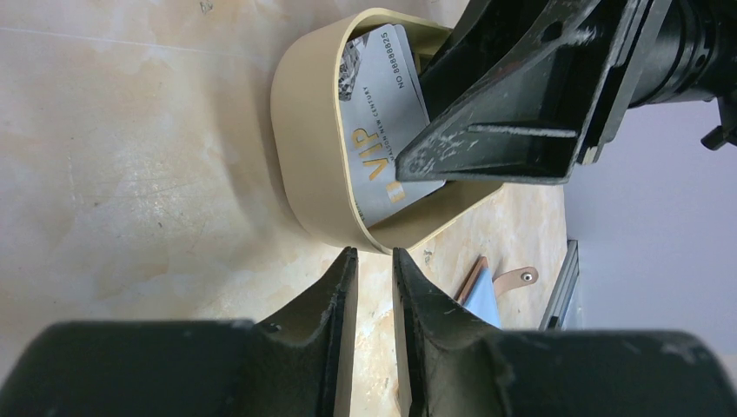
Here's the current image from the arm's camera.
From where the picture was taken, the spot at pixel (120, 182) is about 11.4 centimeters away.
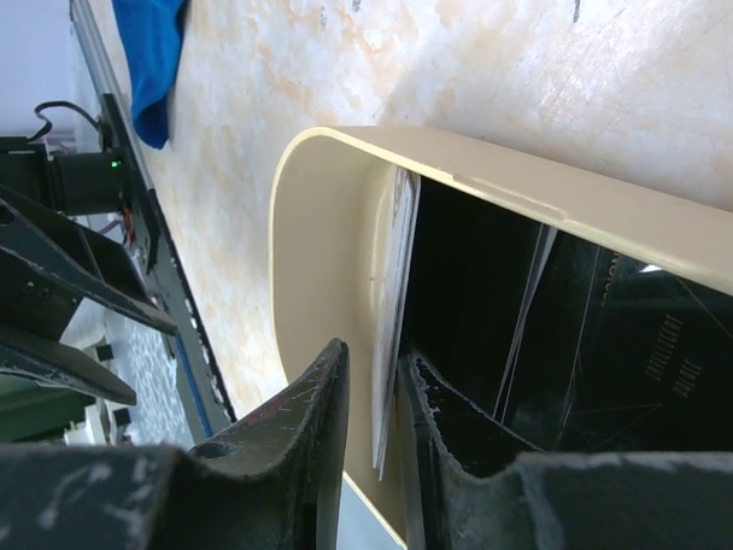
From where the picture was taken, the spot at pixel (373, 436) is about 16.3 centimeters away.
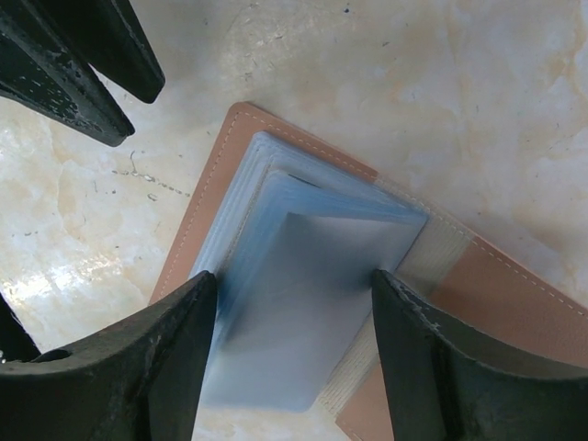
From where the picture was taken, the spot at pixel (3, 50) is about 8.8 centimeters away.
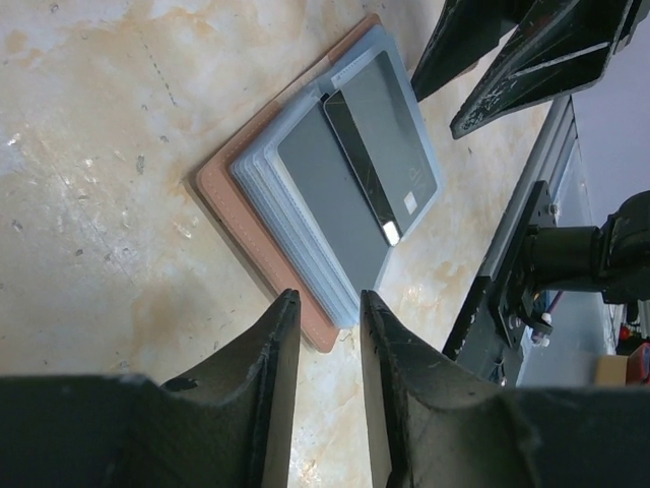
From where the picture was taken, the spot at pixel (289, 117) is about 17.8 centimeters away.
